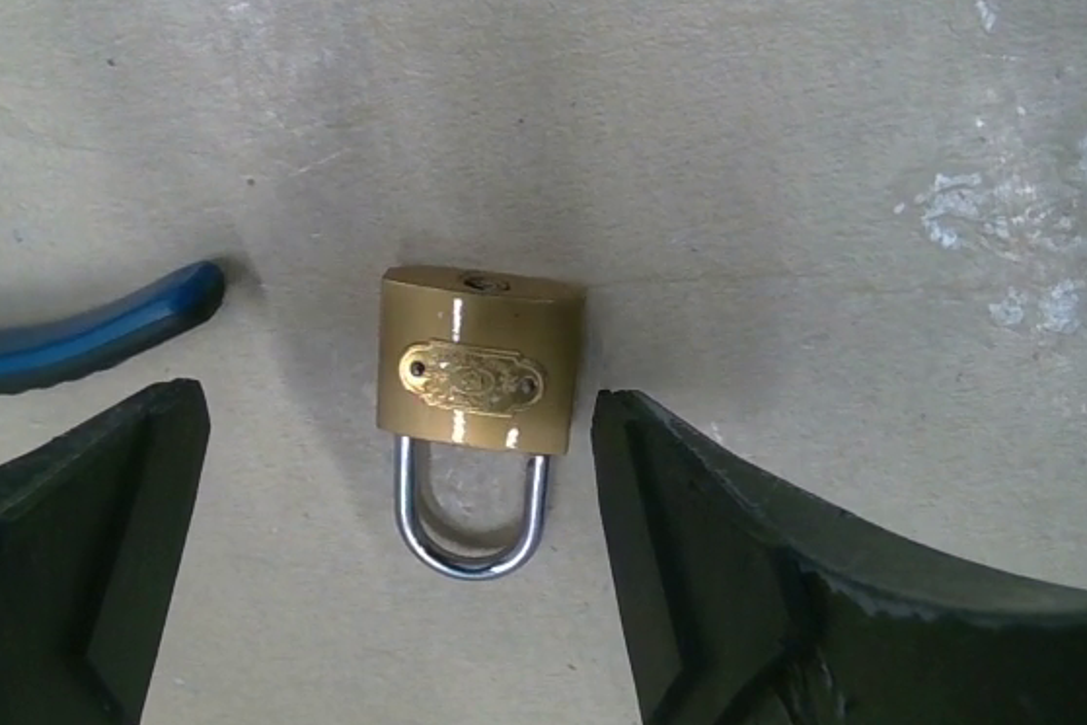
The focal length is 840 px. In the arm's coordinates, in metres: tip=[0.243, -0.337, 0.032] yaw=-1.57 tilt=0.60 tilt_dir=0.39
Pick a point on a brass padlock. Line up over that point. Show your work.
Brass padlock: at (482, 328)
Going straight down, the gripper lands at: (408, 391)
Gap right in the image ≈ 0.013 m
Gap up in the image ≈ 0.014 m
Image right, in the arm's axes = (cos(yaw), sin(yaw)) = (cos(-1.57), sin(-1.57)) = (0.001, -1.000)
Image up, in the arm's axes = (-sin(yaw), cos(yaw)) = (1.000, 0.001)
Move = gap right × image right + gap up × image up = 0.013 × (0.001, -1.000) + 0.014 × (1.000, 0.001) = (0.014, -0.013) m
Goal = tip + move = (0.243, -0.337) + (0.014, -0.013) = (0.257, -0.350) m
Length of the move = √(0.014² + (-0.013)²) = 0.019 m
Lined up before moving (within 0.02 m)? 0.019 < 0.02, so yes
